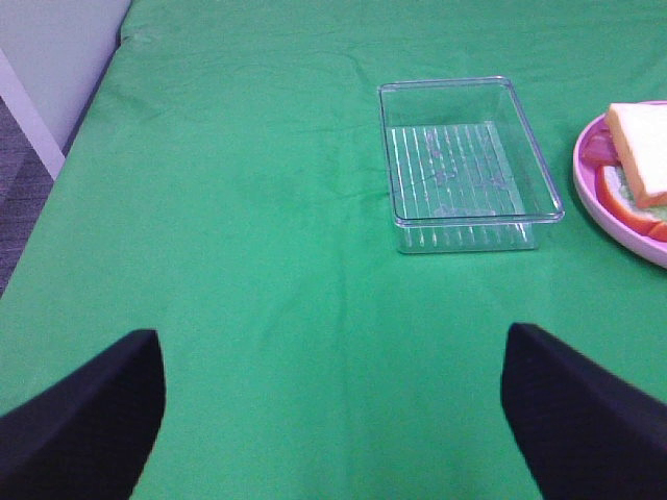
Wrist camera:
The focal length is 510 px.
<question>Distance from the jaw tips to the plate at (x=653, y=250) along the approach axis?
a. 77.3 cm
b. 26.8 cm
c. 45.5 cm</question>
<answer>b</answer>
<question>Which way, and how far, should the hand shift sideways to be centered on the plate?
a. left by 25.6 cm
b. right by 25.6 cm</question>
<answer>b</answer>
